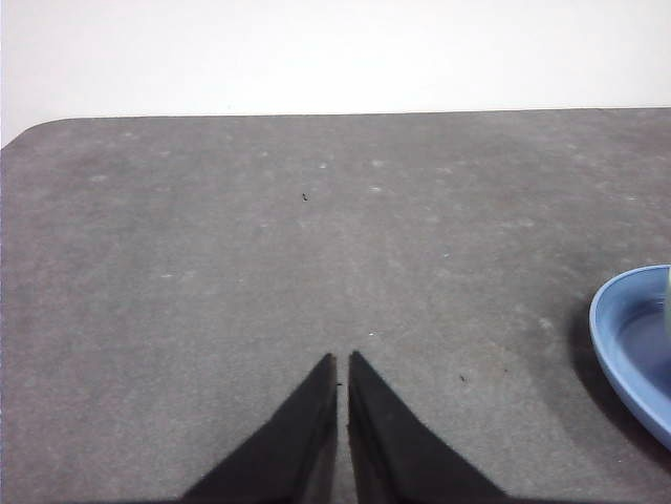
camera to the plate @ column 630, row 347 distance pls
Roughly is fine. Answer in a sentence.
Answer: The plate @ column 630, row 347 sits about 12 inches away.
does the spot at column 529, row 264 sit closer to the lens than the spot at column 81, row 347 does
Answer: No
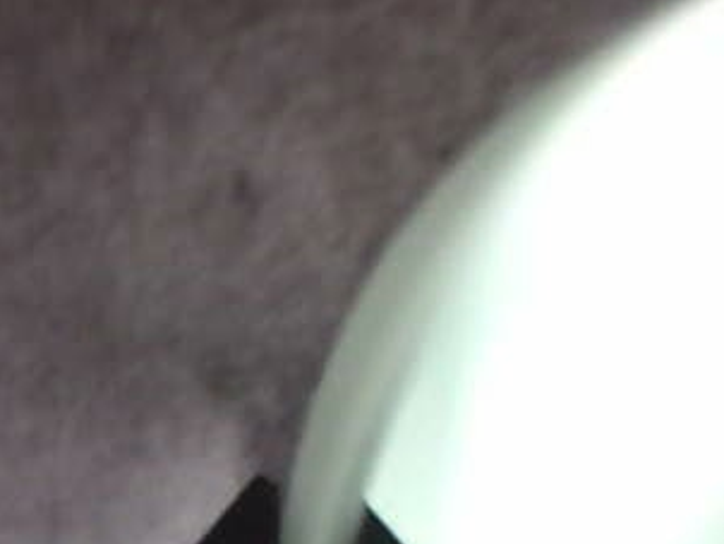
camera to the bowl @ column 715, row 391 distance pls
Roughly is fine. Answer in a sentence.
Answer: The bowl @ column 715, row 391 sits about 6 inches away.
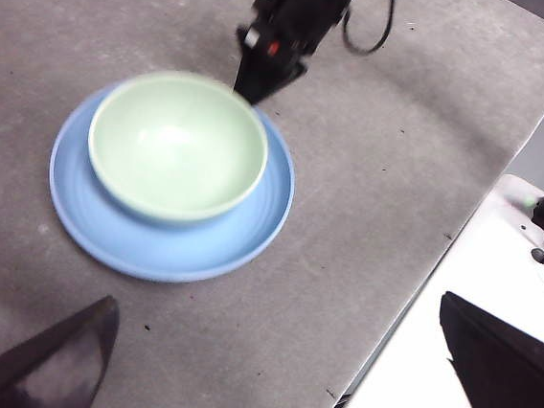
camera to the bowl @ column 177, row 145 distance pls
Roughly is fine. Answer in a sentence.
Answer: The bowl @ column 177, row 145 sits about 18 inches away.
